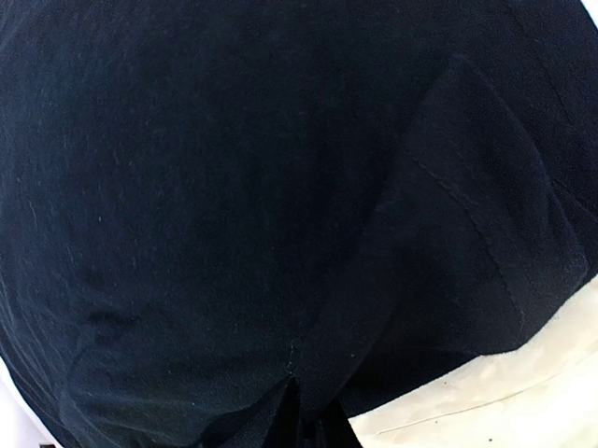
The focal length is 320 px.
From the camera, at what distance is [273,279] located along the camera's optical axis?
9.7 centimetres

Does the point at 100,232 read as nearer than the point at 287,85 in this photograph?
No

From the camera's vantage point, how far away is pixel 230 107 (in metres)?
0.087

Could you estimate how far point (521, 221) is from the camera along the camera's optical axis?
6.8 centimetres

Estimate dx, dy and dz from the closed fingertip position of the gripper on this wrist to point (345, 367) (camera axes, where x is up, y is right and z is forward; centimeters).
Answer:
(0.6, 1.3, 0.2)

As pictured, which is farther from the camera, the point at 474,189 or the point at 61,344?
the point at 61,344

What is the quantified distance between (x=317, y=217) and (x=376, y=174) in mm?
20

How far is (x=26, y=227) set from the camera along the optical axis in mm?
146

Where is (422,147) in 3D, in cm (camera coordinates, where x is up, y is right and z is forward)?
(1.9, 3.0, 7.4)

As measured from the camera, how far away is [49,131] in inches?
4.60

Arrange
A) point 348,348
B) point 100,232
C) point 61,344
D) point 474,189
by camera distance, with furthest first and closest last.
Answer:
point 61,344 → point 100,232 → point 348,348 → point 474,189

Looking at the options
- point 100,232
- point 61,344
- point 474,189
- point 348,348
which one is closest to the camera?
point 474,189

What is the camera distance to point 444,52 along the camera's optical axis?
0.065 m

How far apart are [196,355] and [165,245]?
4.7cm

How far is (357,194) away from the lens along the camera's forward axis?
0.272ft

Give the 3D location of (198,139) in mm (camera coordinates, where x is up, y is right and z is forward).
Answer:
(26, -32, 93)

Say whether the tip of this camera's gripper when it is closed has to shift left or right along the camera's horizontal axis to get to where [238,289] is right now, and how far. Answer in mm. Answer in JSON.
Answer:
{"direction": "left", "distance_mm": 22}

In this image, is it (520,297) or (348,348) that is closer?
(520,297)

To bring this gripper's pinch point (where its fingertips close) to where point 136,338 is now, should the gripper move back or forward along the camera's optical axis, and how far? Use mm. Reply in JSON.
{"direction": "forward", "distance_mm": 37}

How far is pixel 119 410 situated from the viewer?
15.1 centimetres

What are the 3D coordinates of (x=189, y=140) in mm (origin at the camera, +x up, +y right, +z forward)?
(26, -35, 94)

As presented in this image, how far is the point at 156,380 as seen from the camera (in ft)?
0.432

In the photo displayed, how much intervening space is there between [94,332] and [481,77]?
20.3 cm

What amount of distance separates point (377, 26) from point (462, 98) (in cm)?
2.8

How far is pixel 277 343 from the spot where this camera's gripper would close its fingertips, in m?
0.018

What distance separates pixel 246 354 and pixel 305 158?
73 millimetres

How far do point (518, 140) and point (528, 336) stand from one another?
0.057 meters
